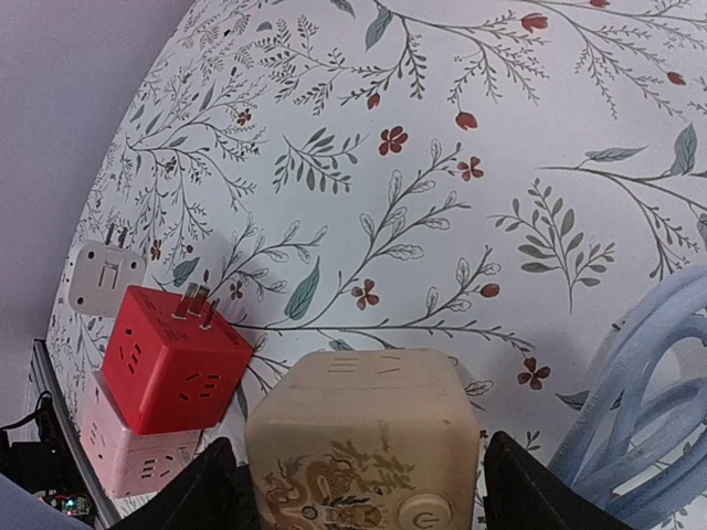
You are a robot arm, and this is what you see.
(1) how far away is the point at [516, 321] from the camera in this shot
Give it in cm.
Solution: about 14.0 cm
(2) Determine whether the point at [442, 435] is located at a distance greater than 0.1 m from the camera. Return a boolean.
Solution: false
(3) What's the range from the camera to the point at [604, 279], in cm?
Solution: about 12.5 cm
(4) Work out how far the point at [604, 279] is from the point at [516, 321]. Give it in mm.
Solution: about 40 mm
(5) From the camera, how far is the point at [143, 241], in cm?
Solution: about 29.1 cm
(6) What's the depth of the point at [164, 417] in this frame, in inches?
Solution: about 6.5 in
